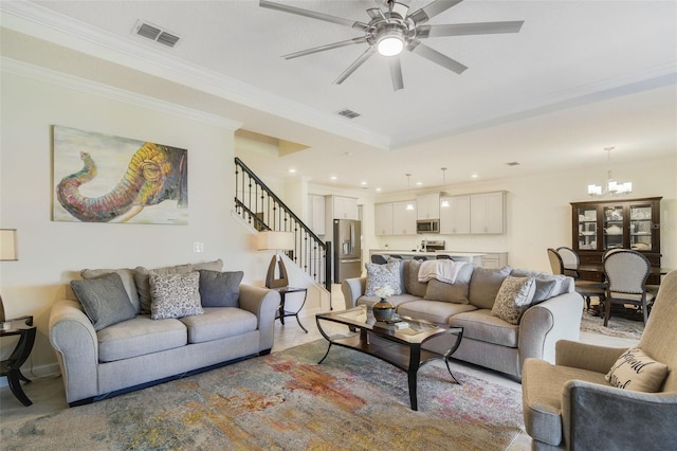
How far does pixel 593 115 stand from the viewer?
12.7 feet

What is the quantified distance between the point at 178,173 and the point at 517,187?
7.26 metres

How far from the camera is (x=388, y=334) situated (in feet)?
8.76

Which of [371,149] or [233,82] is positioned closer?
[233,82]

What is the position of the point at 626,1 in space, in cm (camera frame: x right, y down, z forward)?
(204, -158, 234)

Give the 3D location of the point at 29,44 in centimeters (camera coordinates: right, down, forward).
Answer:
(-243, -142, 260)

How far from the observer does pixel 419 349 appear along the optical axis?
7.97 feet

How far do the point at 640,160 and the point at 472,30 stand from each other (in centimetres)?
623

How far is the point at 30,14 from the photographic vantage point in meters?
2.43

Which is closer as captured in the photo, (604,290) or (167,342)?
(167,342)

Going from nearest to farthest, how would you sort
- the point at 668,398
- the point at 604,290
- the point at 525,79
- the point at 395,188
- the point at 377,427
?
the point at 668,398
the point at 377,427
the point at 525,79
the point at 604,290
the point at 395,188

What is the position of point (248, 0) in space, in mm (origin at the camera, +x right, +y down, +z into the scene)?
(-649, -1614, 2371)

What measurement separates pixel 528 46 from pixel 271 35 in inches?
86.8

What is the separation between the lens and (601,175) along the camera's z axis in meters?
6.67

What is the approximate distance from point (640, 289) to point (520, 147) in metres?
2.49

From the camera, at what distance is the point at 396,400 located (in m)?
2.50

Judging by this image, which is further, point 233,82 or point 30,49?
point 233,82

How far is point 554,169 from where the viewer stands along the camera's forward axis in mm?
6914

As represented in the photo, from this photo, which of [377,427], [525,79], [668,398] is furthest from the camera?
[525,79]

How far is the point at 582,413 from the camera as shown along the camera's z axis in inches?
54.4

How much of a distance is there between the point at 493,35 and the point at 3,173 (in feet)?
14.2

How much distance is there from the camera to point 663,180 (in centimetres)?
607

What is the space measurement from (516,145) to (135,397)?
221 inches
